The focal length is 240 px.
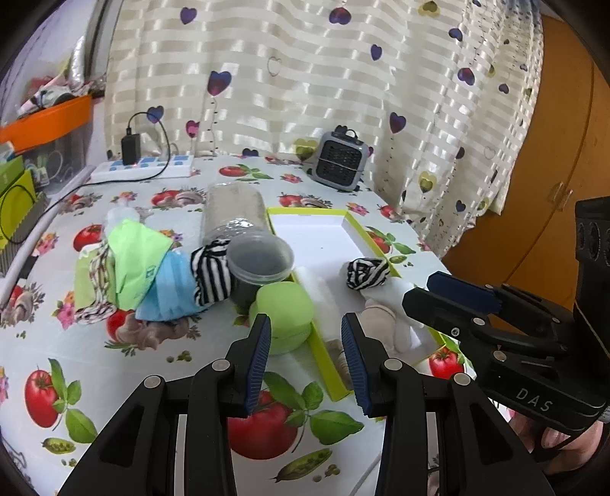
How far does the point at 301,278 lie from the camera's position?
0.862 ft

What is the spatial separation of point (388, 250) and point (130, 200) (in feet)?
1.613

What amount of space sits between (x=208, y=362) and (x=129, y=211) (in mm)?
213

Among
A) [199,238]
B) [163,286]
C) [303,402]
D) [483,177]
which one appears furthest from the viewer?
[483,177]

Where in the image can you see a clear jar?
(259, 263)

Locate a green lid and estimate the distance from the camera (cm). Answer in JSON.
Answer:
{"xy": [284, 309], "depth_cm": 19.3}

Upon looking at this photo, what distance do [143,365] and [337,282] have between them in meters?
0.255

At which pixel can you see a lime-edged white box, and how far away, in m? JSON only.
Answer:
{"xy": [366, 237], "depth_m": 0.369}

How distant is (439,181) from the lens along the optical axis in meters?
0.712

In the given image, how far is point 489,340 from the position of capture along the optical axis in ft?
0.260

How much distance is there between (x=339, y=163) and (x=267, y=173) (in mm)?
176

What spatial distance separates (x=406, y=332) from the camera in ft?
0.820

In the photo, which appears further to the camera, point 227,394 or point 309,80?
point 309,80

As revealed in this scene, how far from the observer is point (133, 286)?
0.710 feet

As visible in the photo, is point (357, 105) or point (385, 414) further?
point (357, 105)

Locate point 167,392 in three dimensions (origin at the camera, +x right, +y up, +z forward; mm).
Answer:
(-48, -47, 63)

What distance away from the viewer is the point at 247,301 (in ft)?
0.793

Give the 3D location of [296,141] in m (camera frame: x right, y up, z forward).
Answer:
(-0.022, 0.327, 0.597)

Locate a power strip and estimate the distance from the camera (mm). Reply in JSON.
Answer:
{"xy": [145, 170], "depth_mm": 393}

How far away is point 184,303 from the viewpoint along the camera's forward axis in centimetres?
21.4

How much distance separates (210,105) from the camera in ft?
1.455

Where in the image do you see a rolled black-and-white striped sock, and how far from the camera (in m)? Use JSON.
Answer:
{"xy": [367, 273], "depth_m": 0.282}

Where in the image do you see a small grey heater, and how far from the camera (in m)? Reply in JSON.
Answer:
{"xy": [341, 164], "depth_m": 0.518}
